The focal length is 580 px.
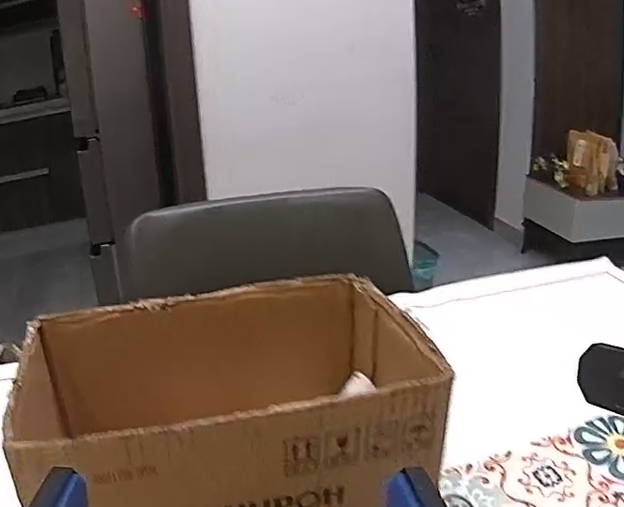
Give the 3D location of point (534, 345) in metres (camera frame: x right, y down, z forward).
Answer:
(0.249, 0.096, 0.604)

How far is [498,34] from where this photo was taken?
108.81 inches

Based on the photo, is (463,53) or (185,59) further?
(463,53)

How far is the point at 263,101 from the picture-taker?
4.630ft

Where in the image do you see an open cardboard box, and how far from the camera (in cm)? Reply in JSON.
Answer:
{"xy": [235, 443], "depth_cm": 25.8}

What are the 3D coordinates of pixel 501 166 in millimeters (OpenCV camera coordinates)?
(1008, -475, 2937)

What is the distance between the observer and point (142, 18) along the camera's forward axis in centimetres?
141.1

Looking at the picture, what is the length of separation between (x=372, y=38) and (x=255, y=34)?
309 mm

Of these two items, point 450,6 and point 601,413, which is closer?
point 601,413

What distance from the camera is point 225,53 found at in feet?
4.38

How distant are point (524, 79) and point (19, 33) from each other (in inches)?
112.53

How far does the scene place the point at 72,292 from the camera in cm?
244.8

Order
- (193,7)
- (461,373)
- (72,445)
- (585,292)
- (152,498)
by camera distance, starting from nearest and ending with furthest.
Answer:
1. (72,445)
2. (152,498)
3. (461,373)
4. (585,292)
5. (193,7)

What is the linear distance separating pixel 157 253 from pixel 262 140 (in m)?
0.81

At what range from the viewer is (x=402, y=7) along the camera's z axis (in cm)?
143.7

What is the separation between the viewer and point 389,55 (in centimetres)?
147.4

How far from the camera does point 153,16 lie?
1.32 metres

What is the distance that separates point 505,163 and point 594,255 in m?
0.67
